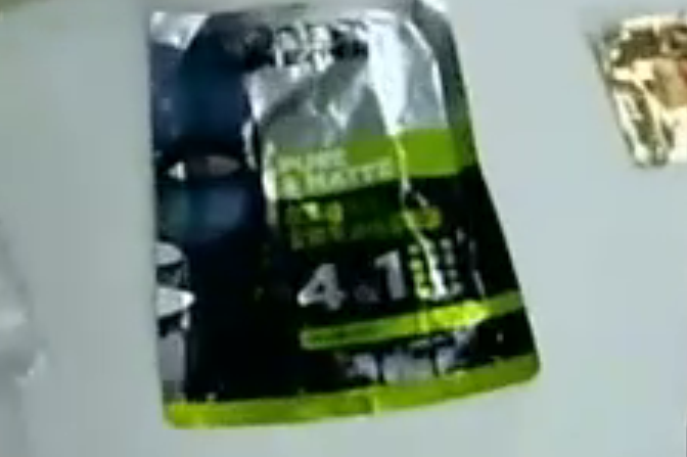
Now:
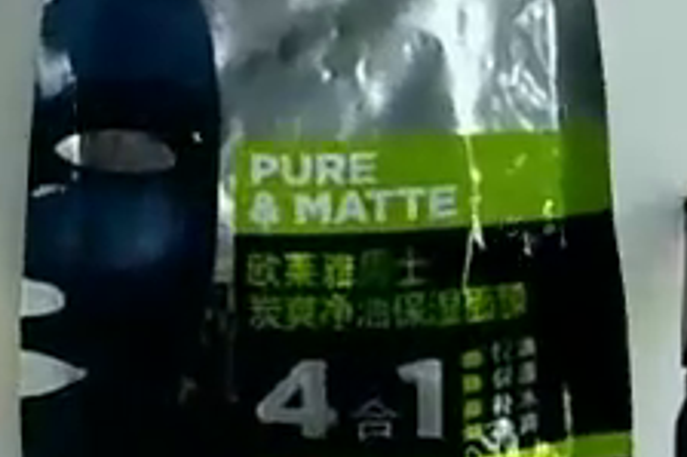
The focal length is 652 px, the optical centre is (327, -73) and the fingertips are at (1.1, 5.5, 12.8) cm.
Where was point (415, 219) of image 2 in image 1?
[371, 180]
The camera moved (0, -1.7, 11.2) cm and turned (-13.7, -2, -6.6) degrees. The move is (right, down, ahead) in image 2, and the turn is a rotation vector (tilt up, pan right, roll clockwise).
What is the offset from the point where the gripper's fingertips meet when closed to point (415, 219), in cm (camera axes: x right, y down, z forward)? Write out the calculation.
In image 1: (371, 180)
Lens distortion: significant, but it mostly cancels in the depth
Corrected for the turn = (371, 180) rotated by (13.7, 2, 6.6) degrees = (372, 18)
Parallax in y = 18 − 219 = -201 px
Pixels from centre = 18 − (-73) = 91 px
Depth = (focal length × move down − pixels from centre × move ahead) / parallax = (652 × (-1.7) − 91 × 11.2) / (-201) = (-1108.4 − 1019.2) / (-201) = -2127.6 / (-201) = 10.6 cm
Right of the camera ≈ 1.5 cm
Down from the camera ≈ 5.2 cm
Offset = (right, down, depth) − fingertips = (1.5, 5.2, 10.6) − (1.1, 5.5, 12.8) = (0.4, -0.3, -2.2) cm
Would closing now pinch that exact spot? yes
